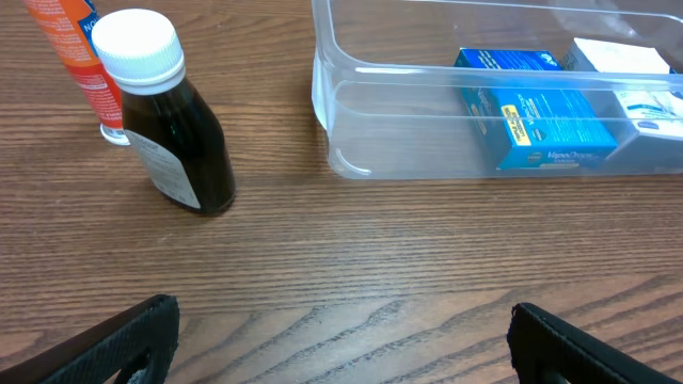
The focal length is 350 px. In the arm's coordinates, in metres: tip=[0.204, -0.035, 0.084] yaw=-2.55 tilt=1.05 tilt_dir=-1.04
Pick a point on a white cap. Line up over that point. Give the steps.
White cap: pixel (136, 43)
Spot straight below the gripper: (318, 365)
Gap right in the image: about -0.079 m
Gap up in the image: about 0.092 m
Image right, in the arm's axes = (cos(yaw), sin(yaw)) = (cos(-2.55), sin(-2.55)) = (-0.830, -0.558)
Image up, in the arm's axes = (-sin(yaw), cos(yaw)) = (0.558, -0.830)
Move = gap right * image right + gap up * image up = -0.079 * (-0.830, -0.558) + 0.092 * (0.558, -0.830) = (0.117, -0.032) m
New position = tip + move = (0.204, -0.035) + (0.117, -0.032) = (0.321, -0.067) m
Distance to move = sqrt(0.117^2 + (-0.032)^2) = 0.121 m
Lined up before the move (within 0.02 m)? 0.121 >= 0.02, so no
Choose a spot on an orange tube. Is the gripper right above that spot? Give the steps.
Orange tube: pixel (67, 17)
Spot straight below the gripper: (318, 365)
Gap right in the image: about -0.134 m
Gap up in the image: about 0.137 m
Image right, in the arm's axes = (cos(yaw), sin(yaw)) = (cos(-2.55), sin(-2.55)) = (-0.830, -0.558)
Image up, in the arm's axes = (-sin(yaw), cos(yaw)) = (0.558, -0.830)
Move = gap right * image right + gap up * image up = -0.134 * (-0.830, -0.558) + 0.137 * (0.558, -0.830) = (0.188, -0.039) m
New position = tip + move = (0.204, -0.035) + (0.188, -0.039) = (0.392, -0.074) m
Distance to move = sqrt(0.188^2 + (-0.039)^2) = 0.192 m
Lined up (within 0.02 m)? 0.192 >= 0.02, so no
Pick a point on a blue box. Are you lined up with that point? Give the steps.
Blue box: pixel (537, 139)
Spot straight below the gripper: (318, 365)
Gap right in the image: about 0.134 m
Gap up in the image: about 0.132 m
Image right, in the arm's axes = (cos(yaw), sin(yaw)) = (cos(-2.55), sin(-2.55)) = (-0.830, -0.558)
Image up, in the arm's axes = (-sin(yaw), cos(yaw)) = (0.558, -0.830)
Move = gap right * image right + gap up * image up = 0.134 * (-0.830, -0.558) + 0.132 * (0.558, -0.830) = (-0.038, -0.184) m
New position = tip + move = (0.204, -0.035) + (-0.038, -0.184) = (0.166, -0.219) m
Distance to move = sqrt((-0.038)^2 + (-0.184)^2) = 0.188 m
Lined up (within 0.02 m)? 0.188 >= 0.02, so no
